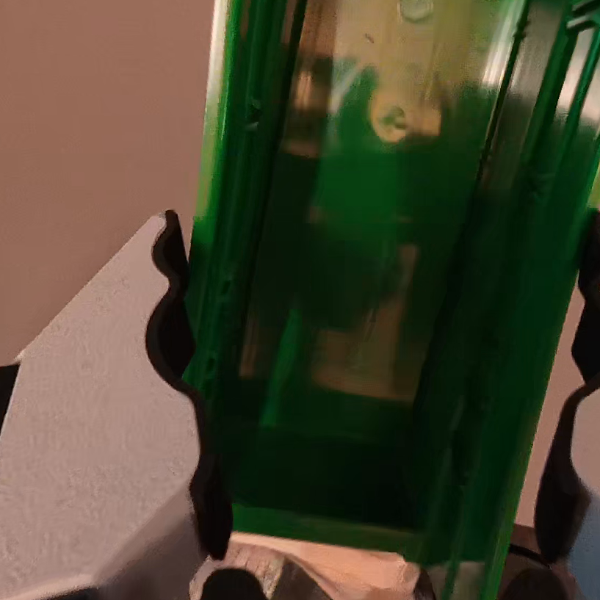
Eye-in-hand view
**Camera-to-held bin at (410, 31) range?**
190 mm, roughly.

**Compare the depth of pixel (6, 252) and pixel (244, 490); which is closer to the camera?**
Pretty sure it's pixel (244, 490).

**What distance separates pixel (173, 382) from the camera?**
91 mm.

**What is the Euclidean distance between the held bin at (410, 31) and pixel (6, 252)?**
About 319 mm.

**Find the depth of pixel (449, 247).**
211 mm or so.

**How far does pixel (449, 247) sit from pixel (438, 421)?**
Somewhere around 62 mm.

